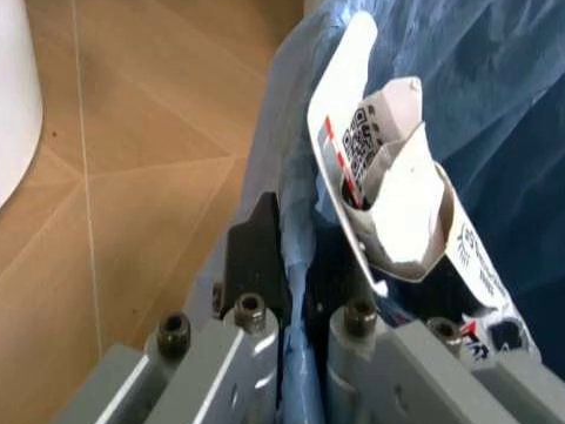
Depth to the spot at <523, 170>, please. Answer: About 7.9 in.
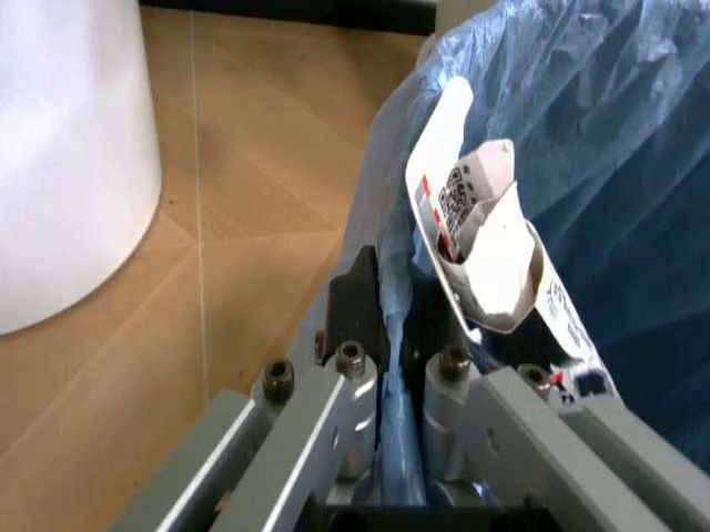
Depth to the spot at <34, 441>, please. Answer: About 13.5 in.
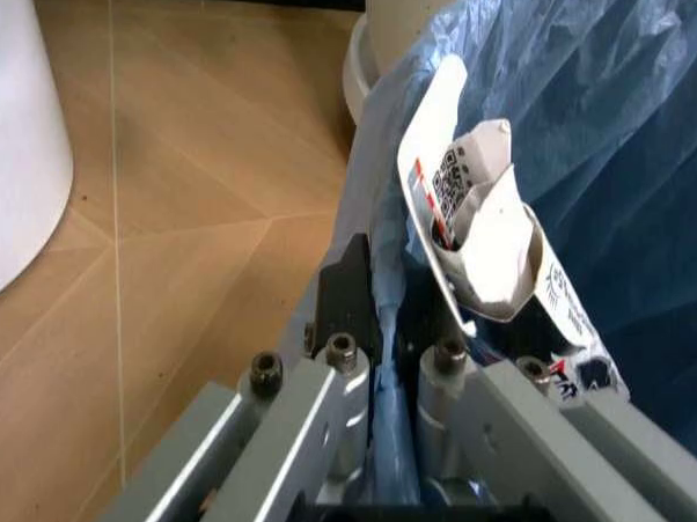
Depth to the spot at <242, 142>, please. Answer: About 23.4 in.
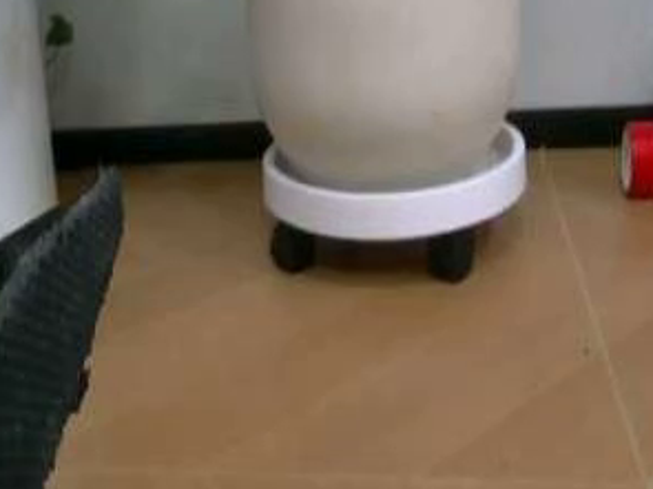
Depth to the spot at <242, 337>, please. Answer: About 35.3 in.
